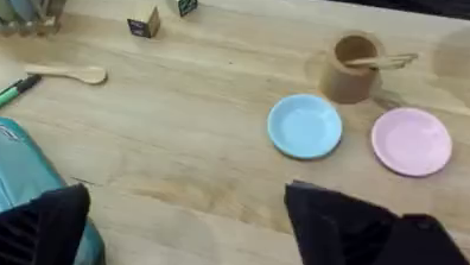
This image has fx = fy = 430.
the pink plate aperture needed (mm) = 77
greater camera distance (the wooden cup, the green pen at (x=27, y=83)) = green pen
